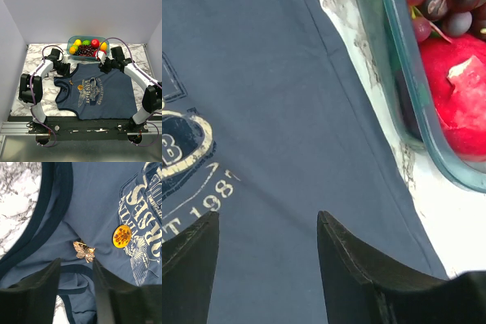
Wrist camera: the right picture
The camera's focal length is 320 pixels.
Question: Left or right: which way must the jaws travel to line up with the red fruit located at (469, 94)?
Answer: right

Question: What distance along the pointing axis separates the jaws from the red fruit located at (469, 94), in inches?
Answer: 4.7

